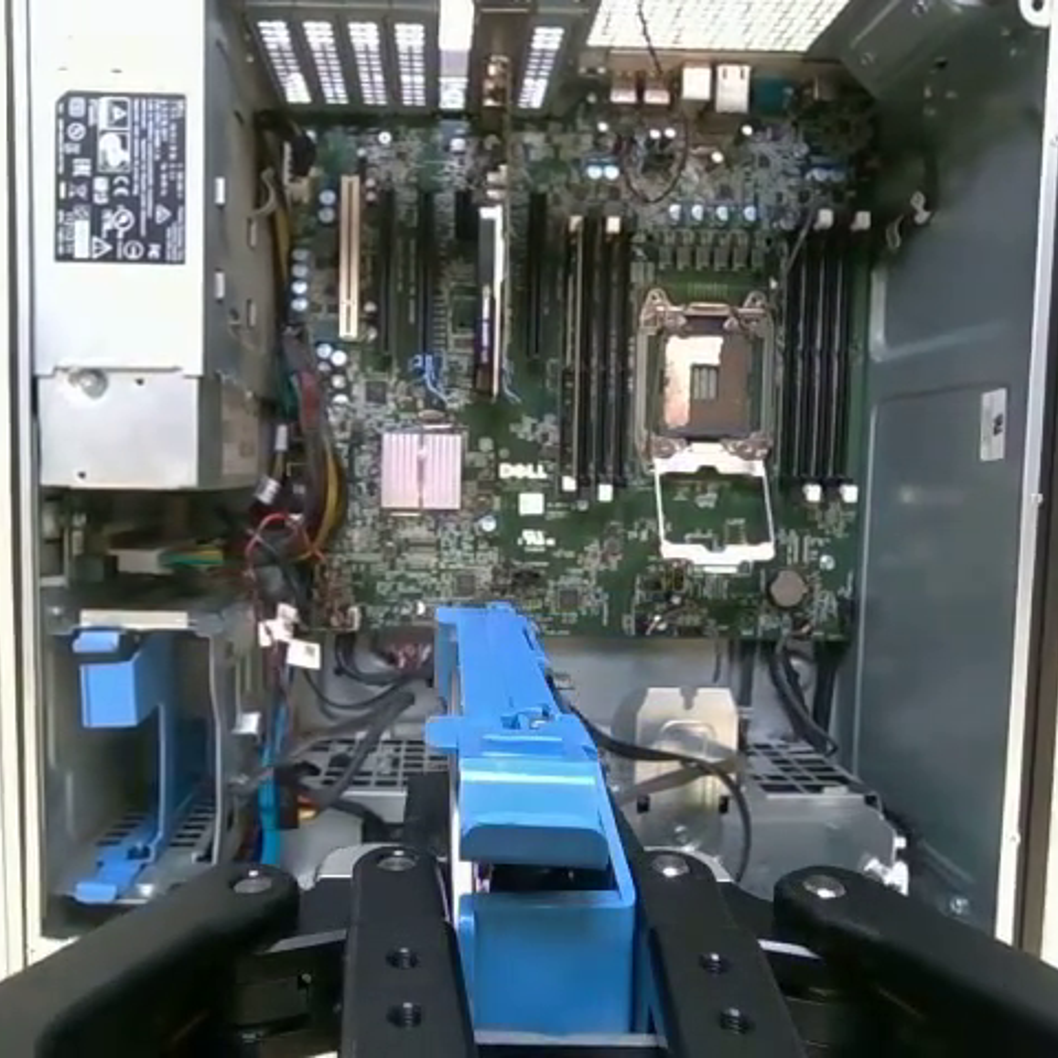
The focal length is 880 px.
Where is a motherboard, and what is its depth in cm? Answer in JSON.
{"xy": [583, 320], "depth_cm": 48.6}
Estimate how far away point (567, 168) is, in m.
0.483
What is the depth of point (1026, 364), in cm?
35.1
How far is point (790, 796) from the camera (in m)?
0.428
